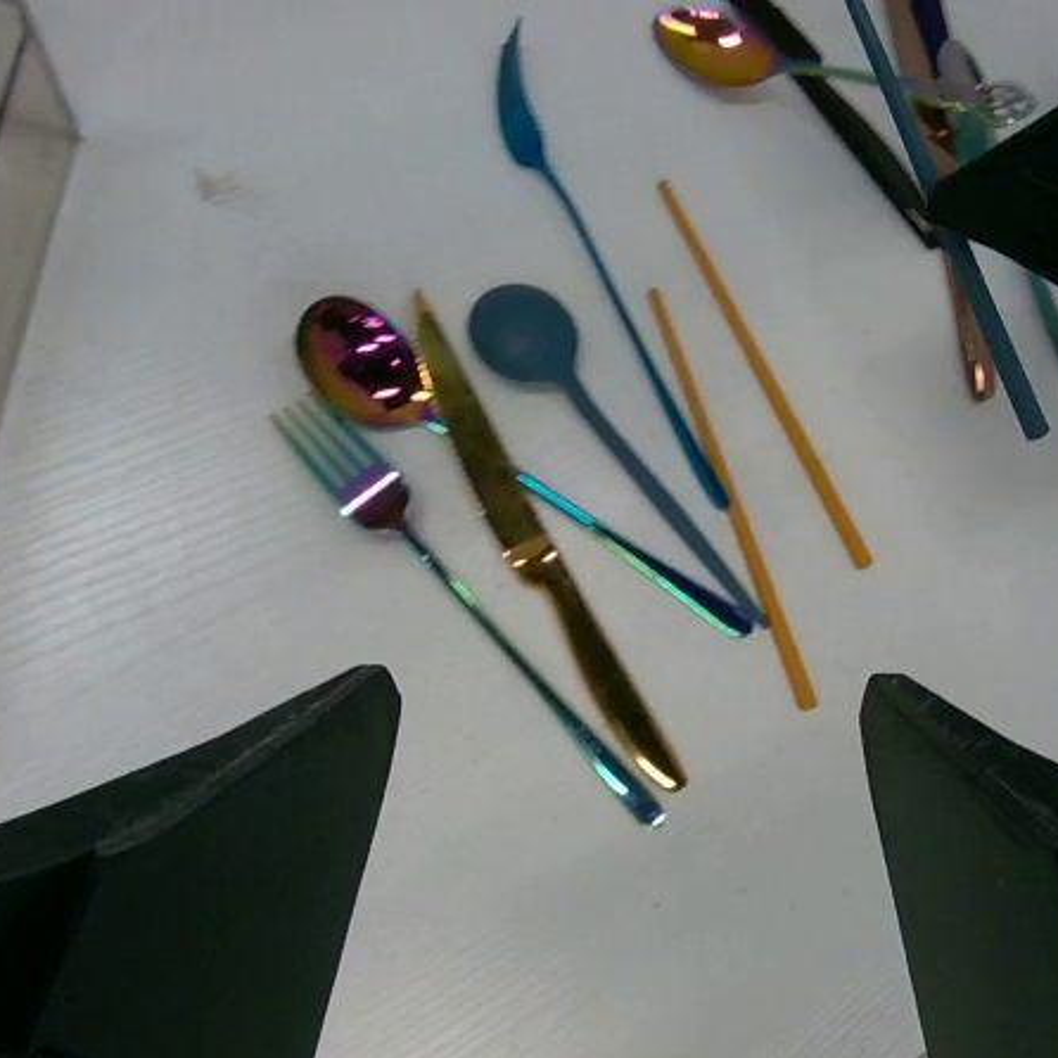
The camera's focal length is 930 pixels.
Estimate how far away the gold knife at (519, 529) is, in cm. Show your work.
Physical size ~ 19.3 cm
Opposite edges: (415, 338), (658, 781)
Size in the image = sqrt((658 - 415)**2 + (781 - 338)**2) = 505 px
Distance = focal length * physical size / size in the image = 930 * 19.3 / 505 = 35.5 cm
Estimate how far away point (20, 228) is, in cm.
31.0
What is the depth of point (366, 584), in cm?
33.6
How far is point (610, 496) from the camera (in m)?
0.371
